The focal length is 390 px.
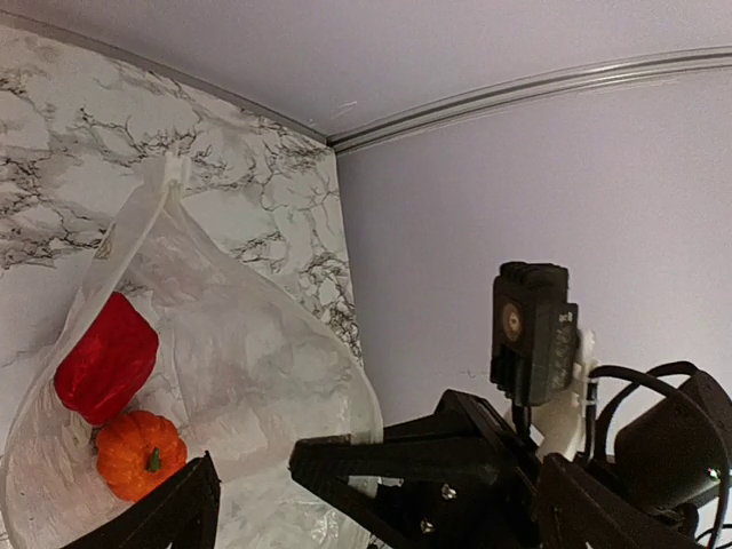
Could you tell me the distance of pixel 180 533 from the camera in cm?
7.4

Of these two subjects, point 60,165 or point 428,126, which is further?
point 428,126

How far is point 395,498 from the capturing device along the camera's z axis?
0.528ft

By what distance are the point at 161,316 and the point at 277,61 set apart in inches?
13.39

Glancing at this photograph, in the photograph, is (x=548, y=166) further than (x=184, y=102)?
Yes

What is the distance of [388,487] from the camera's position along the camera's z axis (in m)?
0.163

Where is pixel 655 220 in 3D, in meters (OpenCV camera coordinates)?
(0.434, -0.095, 0.478)

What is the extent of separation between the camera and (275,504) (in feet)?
1.377

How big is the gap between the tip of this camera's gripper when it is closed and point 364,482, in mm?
69

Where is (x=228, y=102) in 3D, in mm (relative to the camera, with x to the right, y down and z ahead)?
(-193, -239, 452)

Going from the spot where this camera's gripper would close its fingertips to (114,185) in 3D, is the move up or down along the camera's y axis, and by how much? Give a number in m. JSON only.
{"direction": "up", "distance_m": 0.144}

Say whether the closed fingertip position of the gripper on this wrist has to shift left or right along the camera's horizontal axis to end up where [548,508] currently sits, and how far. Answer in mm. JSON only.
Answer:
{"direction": "right", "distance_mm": 45}

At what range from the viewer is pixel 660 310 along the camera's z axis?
1.559 ft

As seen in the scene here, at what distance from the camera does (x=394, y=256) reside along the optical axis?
2.206ft

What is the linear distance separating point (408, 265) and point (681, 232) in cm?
46.0

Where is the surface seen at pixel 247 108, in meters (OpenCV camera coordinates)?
(-0.176, -0.245, 0.487)

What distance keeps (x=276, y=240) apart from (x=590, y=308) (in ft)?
1.555

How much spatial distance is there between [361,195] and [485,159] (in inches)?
9.14

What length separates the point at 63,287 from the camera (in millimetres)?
249

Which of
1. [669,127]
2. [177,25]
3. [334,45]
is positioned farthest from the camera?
[669,127]

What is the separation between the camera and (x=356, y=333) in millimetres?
664

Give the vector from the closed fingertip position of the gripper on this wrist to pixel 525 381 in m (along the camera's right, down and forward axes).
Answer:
(0.057, -0.015, 0.043)

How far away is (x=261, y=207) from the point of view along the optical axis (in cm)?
49.2

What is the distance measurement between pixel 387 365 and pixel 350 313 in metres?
0.115

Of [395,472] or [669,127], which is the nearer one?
[395,472]

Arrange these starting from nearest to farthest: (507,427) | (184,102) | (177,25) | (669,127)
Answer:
1. (507,427)
2. (177,25)
3. (184,102)
4. (669,127)

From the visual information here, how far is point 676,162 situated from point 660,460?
0.541m
